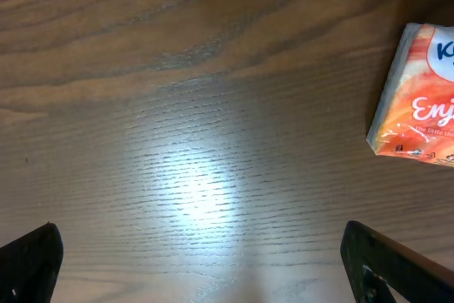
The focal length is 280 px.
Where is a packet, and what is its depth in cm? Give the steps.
Position in the image: (423, 127)
Edge pixels: (421, 160), (431, 25)
Span in the image = sqrt((431 - 421)^2 + (160 - 25)^2) = 135 px
Physical span ≈ 7.0 cm
Distance = focal length * physical span / span in the image = 280 * 7.0 / 135 = 14.5 cm
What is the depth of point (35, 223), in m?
0.27
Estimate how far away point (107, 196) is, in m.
0.24
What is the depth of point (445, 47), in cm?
12.9
